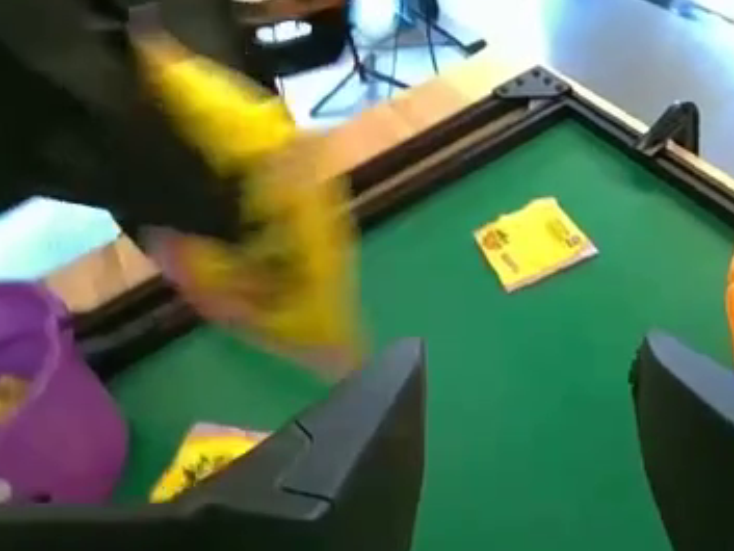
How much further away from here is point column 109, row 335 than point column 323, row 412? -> 541 mm.
